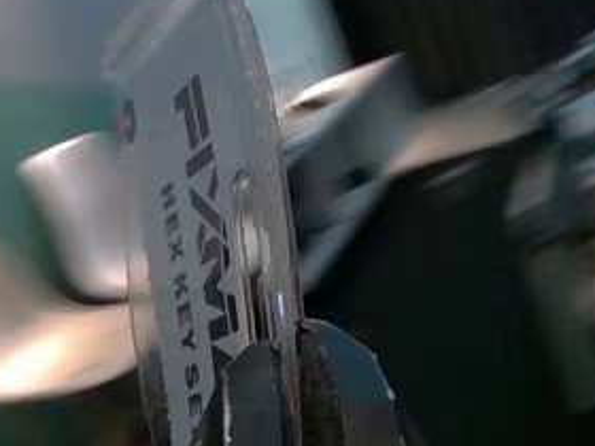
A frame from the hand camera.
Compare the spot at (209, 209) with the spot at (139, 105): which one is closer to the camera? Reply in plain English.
The nearer one is the spot at (209, 209).

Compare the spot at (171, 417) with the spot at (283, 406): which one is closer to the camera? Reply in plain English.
The nearer one is the spot at (283, 406).

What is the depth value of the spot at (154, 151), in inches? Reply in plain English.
Its depth is about 6.1 inches.

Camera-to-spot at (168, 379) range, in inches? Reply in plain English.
Somewhere near 5.8 inches.

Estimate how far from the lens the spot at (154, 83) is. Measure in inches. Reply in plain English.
6.1 inches, roughly.

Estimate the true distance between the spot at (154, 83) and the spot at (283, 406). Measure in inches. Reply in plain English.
Around 3.3 inches, point to point.

